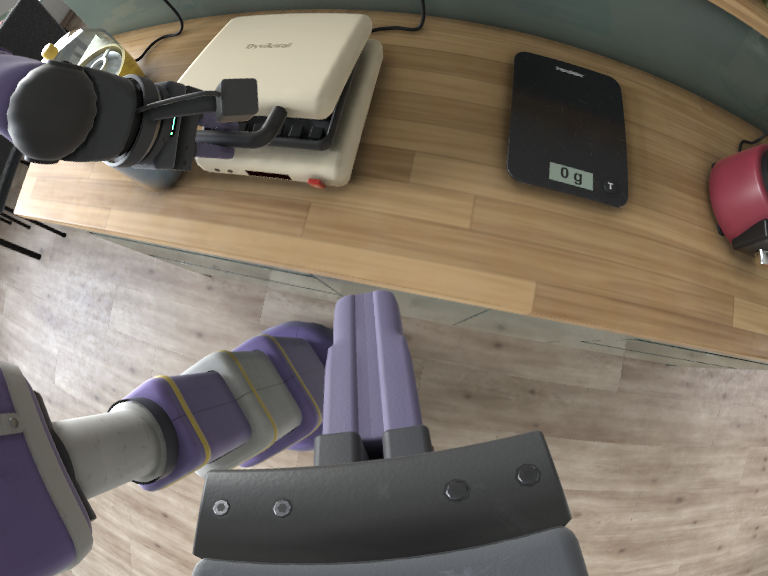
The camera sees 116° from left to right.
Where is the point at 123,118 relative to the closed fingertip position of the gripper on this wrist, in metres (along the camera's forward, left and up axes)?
(0.060, 0.164, 0.118)

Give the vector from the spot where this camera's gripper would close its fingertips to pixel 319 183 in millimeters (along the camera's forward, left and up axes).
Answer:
(283, 67, 126)

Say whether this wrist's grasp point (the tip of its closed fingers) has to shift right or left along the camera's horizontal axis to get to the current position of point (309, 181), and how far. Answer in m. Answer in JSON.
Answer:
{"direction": "left", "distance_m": 0.079}

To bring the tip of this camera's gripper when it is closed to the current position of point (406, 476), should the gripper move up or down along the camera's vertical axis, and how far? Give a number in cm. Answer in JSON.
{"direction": "down", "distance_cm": 2.6}

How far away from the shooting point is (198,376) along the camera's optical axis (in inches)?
21.87

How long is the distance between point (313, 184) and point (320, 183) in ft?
0.033

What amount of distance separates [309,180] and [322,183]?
0.052 ft

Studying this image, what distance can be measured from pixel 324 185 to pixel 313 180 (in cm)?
2.0

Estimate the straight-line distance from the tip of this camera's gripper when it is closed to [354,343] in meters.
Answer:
0.026

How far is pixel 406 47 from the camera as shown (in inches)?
18.89

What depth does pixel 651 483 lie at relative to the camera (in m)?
1.147

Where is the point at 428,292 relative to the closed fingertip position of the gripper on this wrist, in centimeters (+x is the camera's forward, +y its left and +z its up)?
(29.9, -5.6, 0.3)

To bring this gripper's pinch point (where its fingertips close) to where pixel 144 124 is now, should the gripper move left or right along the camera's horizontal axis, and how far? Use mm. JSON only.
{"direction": "left", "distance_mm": 154}

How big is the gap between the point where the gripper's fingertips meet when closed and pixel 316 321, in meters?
1.241

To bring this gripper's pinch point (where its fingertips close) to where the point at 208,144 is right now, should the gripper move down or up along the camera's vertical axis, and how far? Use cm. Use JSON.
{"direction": "up", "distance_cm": 13.5}

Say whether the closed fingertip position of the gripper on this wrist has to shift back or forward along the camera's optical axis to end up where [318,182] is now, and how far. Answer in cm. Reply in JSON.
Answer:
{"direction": "forward", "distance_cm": 28.3}

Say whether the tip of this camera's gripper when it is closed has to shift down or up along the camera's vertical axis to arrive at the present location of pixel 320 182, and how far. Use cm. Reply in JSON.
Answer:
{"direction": "up", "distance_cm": 12.7}

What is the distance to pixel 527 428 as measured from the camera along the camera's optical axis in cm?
123.3

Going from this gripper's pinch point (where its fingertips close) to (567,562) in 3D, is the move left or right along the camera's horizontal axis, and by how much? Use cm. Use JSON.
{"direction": "right", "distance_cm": 3.4}

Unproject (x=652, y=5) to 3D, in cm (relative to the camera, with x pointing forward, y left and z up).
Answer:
(32.3, -36.6, 38.5)
